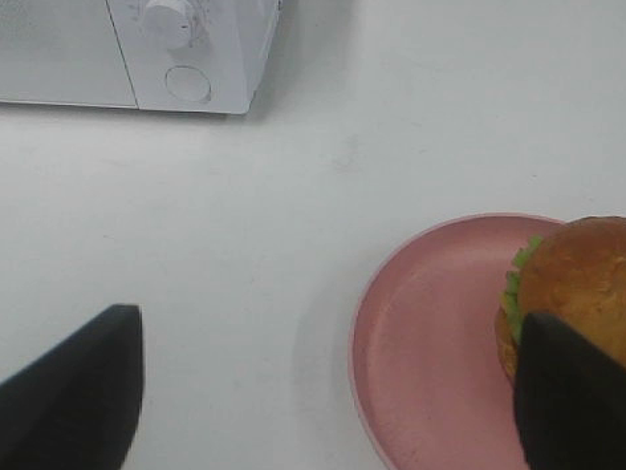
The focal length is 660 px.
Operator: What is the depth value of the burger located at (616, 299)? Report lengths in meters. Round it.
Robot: Estimated at 0.30 m.
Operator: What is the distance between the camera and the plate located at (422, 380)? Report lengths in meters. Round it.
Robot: 0.39 m.
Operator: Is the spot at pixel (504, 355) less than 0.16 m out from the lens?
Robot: no
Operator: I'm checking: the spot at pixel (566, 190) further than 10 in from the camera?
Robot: yes
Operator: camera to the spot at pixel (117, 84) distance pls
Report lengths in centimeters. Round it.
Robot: Roughly 53 cm.
